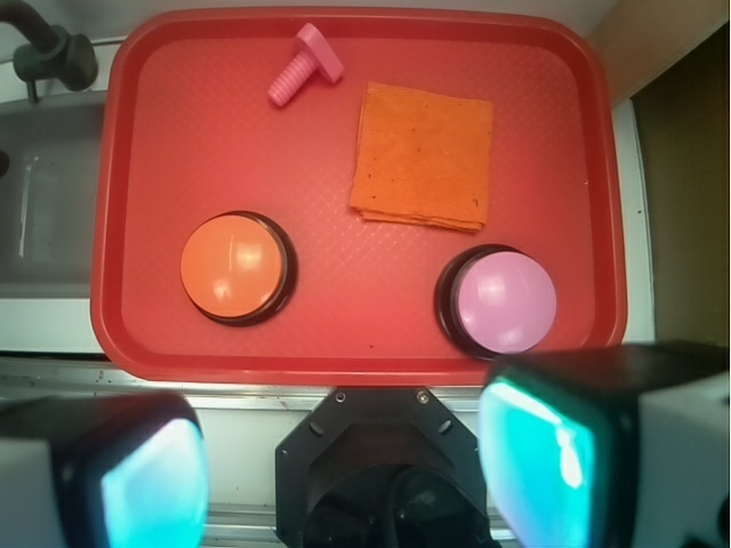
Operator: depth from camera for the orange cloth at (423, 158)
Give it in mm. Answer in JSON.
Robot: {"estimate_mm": 284}
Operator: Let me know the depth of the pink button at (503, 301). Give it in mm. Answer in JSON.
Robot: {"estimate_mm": 259}
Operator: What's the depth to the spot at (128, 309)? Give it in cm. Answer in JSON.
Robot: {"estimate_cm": 28.9}
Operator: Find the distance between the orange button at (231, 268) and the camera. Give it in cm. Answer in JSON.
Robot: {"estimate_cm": 25.8}
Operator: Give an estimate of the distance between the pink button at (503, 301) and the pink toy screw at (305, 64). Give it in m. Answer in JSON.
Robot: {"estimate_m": 0.235}
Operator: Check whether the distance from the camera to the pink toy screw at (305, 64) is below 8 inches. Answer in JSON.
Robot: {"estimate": false}
